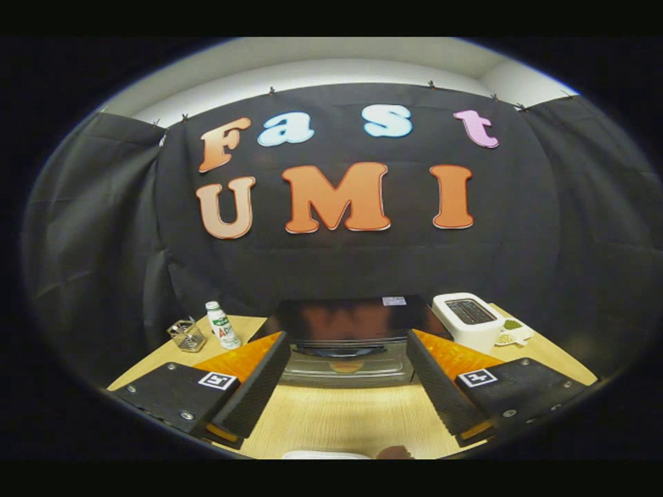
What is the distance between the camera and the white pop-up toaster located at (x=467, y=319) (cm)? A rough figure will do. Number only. 42
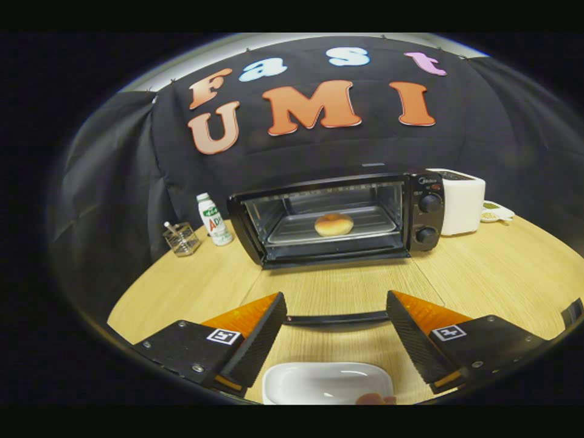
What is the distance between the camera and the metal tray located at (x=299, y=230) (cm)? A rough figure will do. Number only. 41
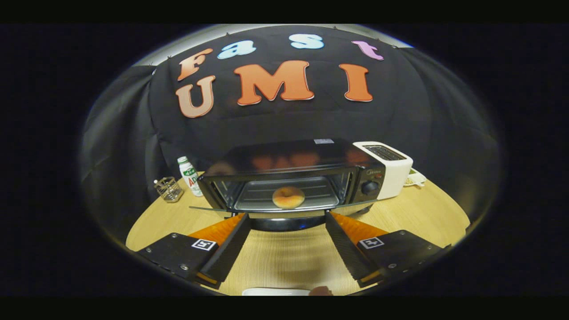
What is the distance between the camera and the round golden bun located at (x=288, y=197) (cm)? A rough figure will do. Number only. 33
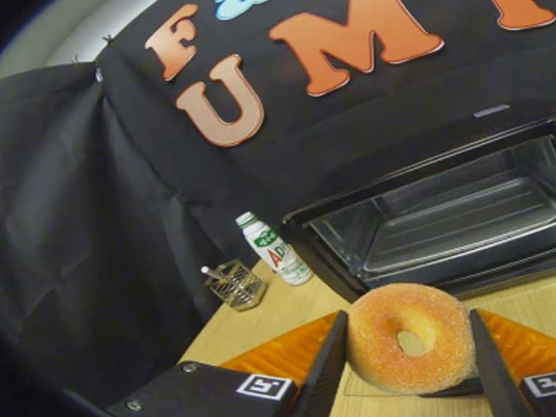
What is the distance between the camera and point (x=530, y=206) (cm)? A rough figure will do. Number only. 26
